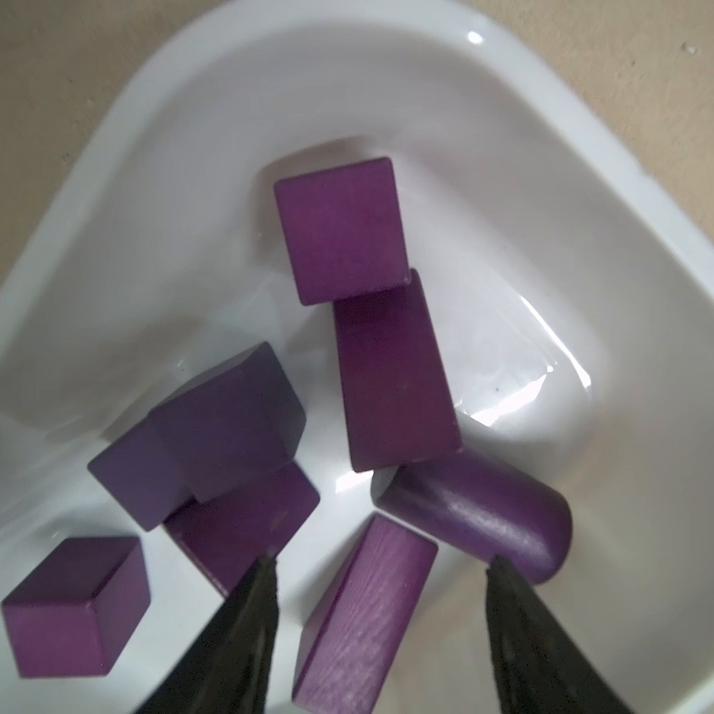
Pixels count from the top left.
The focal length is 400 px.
Laterally, the white glossy storage bin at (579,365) lies away from the gripper tips by 7 cm right.
The forward distance from the fingertips along the gripper's axis to the white glossy storage bin is 6 cm.
The Euclidean distance from the gripper fingertips to the dark purple matte cylinder at (464,497) is 4 cm.
